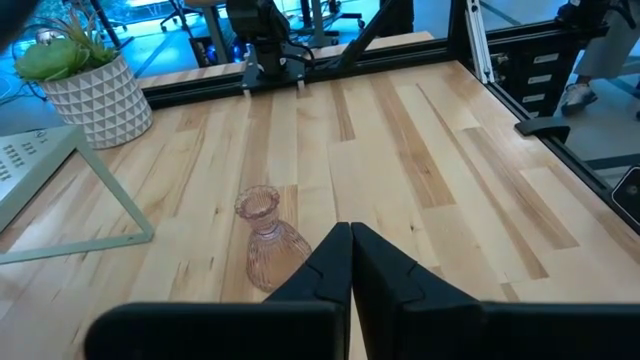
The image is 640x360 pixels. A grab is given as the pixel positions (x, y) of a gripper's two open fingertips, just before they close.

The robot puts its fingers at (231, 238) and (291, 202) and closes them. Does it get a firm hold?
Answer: Yes

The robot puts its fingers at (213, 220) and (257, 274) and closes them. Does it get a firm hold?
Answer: No

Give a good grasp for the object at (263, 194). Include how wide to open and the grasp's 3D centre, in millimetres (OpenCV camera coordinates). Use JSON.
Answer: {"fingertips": [[232, 238], [299, 215]], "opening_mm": 63, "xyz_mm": [-50, 39, 292]}

